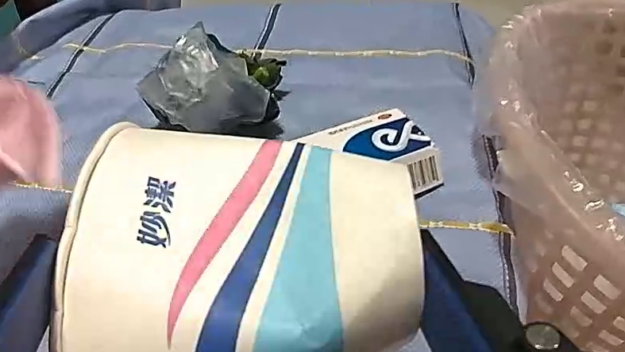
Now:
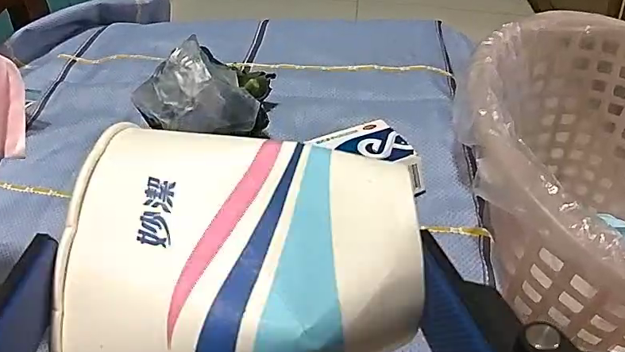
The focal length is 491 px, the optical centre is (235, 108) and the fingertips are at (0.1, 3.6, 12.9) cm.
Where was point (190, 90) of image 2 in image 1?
[196, 80]
